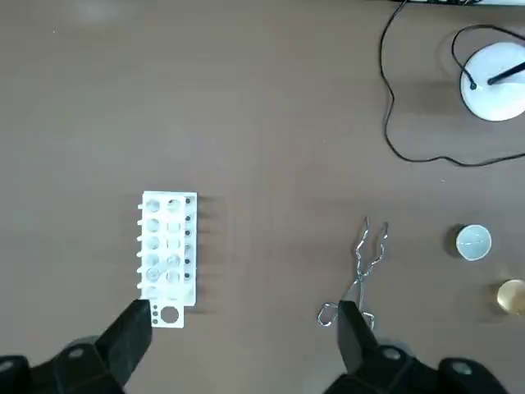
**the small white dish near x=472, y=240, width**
Approx. 6.6 centimetres

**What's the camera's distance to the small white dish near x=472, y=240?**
Approx. 59.2 centimetres

